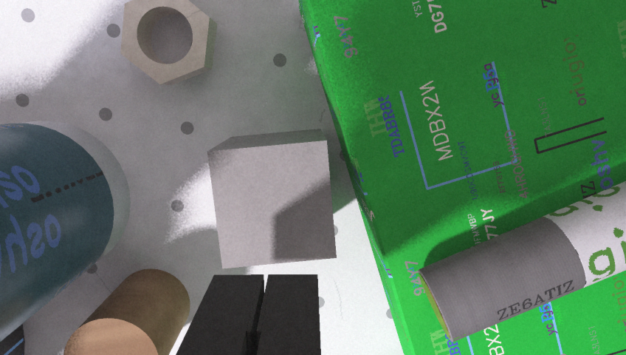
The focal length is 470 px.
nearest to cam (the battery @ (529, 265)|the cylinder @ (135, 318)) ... The battery.
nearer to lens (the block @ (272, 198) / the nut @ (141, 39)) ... The block.
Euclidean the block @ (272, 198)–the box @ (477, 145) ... 0.05 m.
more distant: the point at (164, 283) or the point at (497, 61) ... The point at (164, 283).
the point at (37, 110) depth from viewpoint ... 0.16 m.
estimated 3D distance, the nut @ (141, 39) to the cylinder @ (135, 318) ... 0.08 m.
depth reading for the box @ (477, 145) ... 0.12 m.
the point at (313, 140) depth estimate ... 0.12 m.
